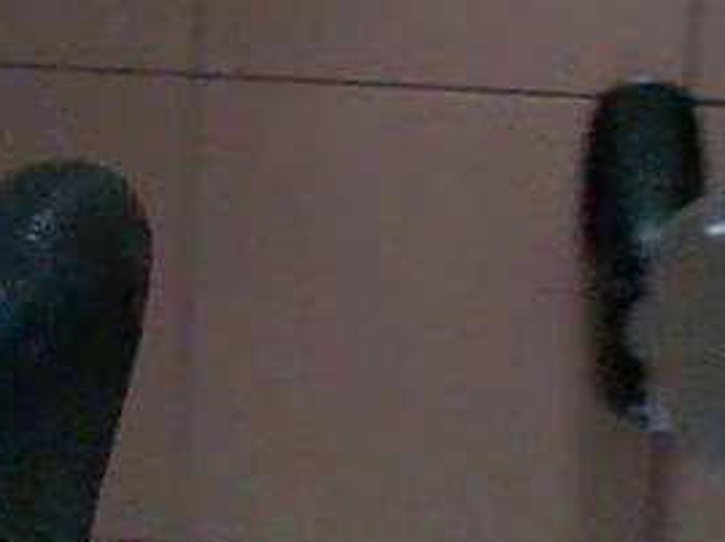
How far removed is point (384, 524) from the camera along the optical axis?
2.208 ft

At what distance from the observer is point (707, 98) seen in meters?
0.61

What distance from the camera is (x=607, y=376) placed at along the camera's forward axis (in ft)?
2.09

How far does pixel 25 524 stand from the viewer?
7.4 centimetres

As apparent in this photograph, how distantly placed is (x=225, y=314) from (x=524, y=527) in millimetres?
218

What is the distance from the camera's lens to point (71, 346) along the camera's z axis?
80 millimetres

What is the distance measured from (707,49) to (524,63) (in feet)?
0.34

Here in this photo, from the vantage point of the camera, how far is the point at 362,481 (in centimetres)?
67.0

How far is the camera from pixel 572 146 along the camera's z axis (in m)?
0.62

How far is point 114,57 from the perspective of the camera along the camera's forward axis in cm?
64.7

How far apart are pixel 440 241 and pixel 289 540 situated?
20.5 cm

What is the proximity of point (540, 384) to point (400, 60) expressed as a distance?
206 mm

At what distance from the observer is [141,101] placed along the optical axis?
649 millimetres

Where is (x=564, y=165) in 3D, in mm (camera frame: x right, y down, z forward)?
(117, -61, 625)

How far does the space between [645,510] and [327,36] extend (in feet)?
1.10

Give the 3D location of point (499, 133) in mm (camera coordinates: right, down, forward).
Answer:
(80, -80, 627)

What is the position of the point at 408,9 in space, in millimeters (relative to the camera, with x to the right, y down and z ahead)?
(27, -152, 623)

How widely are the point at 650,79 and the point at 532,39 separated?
72 millimetres
